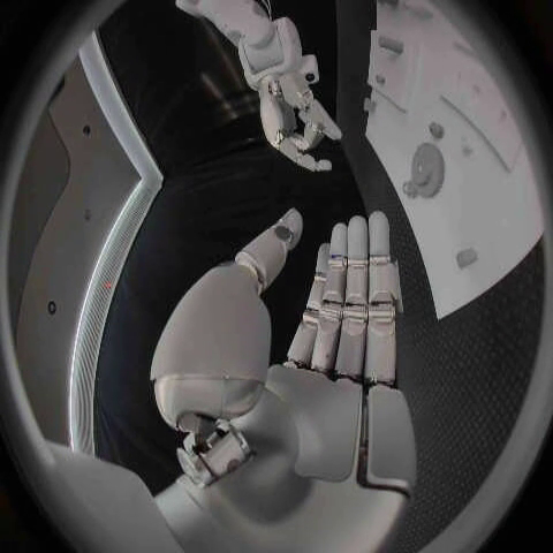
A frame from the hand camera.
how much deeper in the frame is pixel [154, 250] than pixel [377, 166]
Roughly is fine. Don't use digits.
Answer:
Sixty centimetres.
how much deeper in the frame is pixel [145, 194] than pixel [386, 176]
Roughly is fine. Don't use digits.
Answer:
Eighty centimetres.
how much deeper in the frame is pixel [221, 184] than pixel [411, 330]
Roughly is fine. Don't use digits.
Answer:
Eighty-four centimetres.
